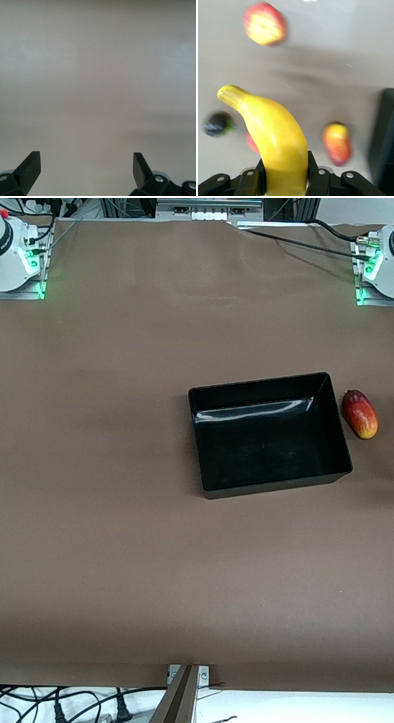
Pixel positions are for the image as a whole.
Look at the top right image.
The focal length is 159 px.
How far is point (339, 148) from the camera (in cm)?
36.7
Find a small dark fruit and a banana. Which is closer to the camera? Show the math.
Small dark fruit: pixel (217, 124), depth ≈ 39.1 cm
Banana: pixel (275, 143), depth ≈ 11.5 cm
Comparison: 11.5 < 39.1
Closer to the camera: banana
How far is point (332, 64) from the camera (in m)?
0.34
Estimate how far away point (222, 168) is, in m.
0.52
